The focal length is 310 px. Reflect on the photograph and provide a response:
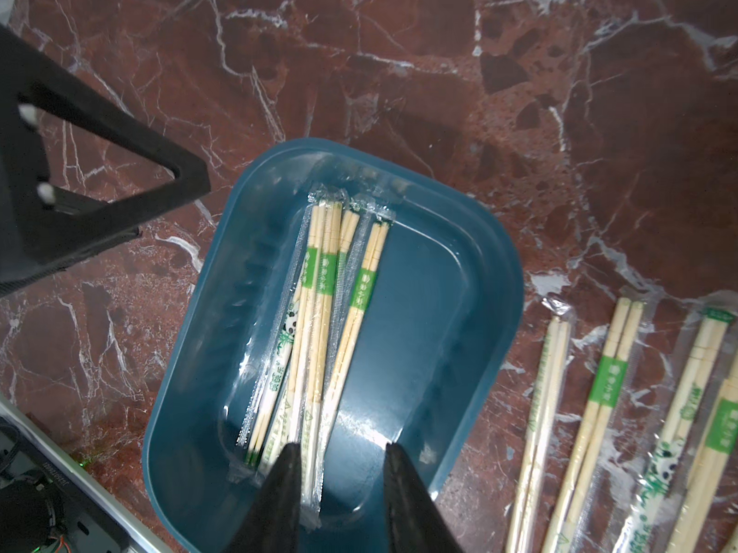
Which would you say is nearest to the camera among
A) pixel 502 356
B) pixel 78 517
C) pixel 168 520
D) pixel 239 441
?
pixel 502 356

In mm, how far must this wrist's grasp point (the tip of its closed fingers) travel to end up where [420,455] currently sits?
116

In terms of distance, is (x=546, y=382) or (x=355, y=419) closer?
(x=546, y=382)

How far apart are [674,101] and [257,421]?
333mm

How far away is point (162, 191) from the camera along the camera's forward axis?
0.120 metres

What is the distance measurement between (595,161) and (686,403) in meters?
0.141

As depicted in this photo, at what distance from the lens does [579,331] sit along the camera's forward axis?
20.8 centimetres

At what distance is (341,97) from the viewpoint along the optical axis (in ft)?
0.752

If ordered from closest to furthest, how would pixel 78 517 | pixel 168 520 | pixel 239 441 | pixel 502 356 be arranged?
pixel 502 356, pixel 168 520, pixel 239 441, pixel 78 517

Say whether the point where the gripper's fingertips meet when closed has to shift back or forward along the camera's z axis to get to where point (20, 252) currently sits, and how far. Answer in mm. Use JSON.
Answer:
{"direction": "back", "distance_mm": 17}

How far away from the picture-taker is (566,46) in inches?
8.11

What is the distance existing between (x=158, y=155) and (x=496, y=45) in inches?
8.43

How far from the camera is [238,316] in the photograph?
221mm

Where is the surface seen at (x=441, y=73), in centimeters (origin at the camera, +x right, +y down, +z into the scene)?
(4.8, -13.0, 21.8)

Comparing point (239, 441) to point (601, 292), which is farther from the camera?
point (239, 441)

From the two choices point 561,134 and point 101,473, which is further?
point 101,473

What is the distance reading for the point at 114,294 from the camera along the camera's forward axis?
266mm

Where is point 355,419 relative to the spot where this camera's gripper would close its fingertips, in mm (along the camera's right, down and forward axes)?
(-3, 46, 132)

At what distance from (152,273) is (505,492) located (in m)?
0.317

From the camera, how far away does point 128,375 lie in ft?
0.870

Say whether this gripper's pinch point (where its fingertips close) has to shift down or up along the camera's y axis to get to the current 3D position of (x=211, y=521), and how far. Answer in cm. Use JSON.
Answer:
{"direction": "down", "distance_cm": 10.1}

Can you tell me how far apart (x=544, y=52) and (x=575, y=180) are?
7.9 cm

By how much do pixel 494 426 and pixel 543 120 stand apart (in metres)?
0.188

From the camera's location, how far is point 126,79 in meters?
0.260

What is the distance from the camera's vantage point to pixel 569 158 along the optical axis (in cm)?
20.7

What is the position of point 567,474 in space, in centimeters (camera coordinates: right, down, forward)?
(12.3, 11.7, 20.8)

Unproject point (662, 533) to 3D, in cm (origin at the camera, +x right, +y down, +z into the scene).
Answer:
(17.3, 14.3, 20.2)
